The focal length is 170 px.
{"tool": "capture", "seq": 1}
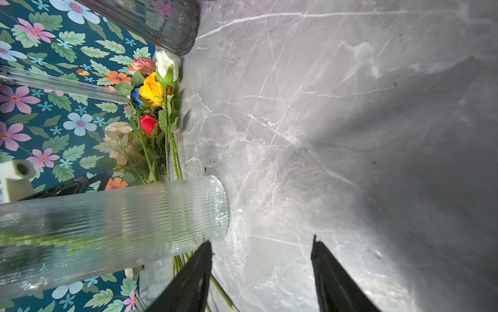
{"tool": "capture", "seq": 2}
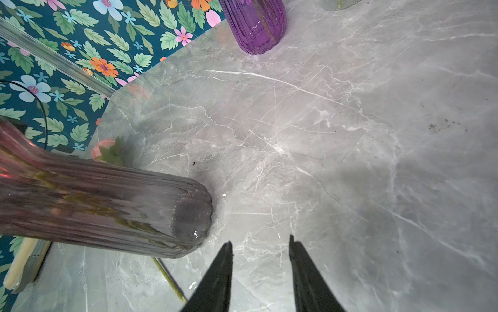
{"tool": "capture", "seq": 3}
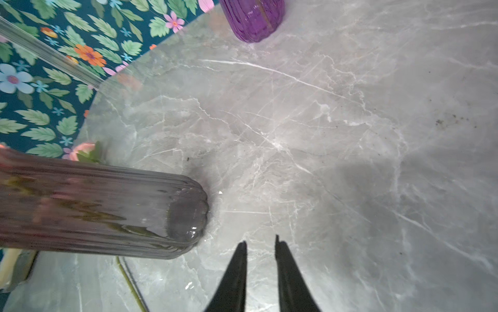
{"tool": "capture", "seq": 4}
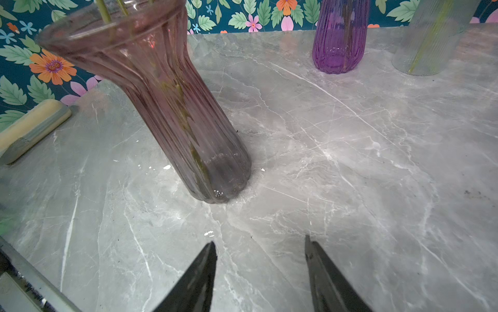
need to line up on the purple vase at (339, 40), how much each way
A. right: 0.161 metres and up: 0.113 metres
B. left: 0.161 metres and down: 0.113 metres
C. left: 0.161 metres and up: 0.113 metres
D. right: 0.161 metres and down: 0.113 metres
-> A
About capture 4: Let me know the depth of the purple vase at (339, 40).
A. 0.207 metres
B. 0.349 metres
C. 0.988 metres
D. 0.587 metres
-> B
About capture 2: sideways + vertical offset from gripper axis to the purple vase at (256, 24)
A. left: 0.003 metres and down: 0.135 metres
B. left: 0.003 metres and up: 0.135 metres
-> B
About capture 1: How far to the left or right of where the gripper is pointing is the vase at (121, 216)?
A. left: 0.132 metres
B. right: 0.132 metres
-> A
